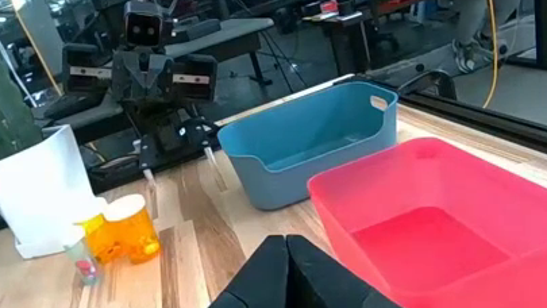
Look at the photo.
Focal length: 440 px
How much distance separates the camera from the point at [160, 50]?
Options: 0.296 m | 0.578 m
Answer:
0.578 m
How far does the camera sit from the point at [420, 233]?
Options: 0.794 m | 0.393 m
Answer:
0.393 m
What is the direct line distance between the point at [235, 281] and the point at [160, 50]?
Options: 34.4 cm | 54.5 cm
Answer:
54.5 cm
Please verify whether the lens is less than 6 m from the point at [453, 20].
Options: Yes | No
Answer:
Yes
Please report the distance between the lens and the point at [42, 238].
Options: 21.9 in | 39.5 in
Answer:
21.9 in
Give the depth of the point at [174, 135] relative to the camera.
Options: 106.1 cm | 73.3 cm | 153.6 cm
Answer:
73.3 cm
